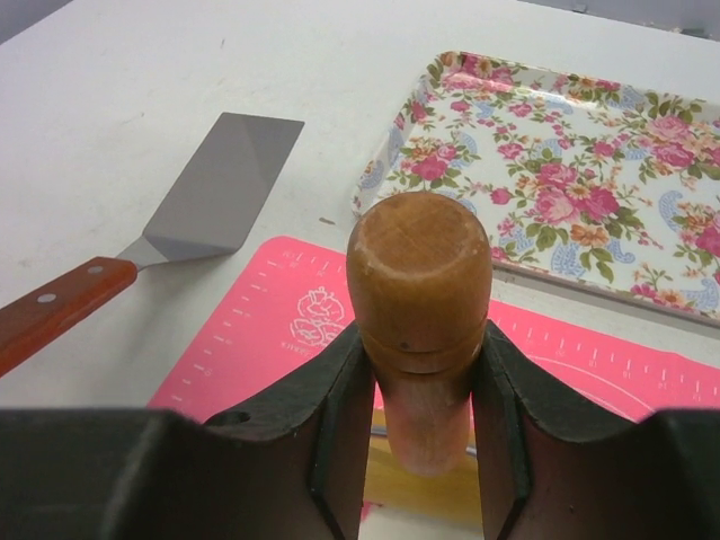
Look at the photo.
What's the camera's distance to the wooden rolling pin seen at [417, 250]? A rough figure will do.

around 9 centimetres

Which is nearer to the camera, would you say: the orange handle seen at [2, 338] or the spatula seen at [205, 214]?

the orange handle

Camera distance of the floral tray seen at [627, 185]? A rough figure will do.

around 36 centimetres

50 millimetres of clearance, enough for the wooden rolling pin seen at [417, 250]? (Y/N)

Y

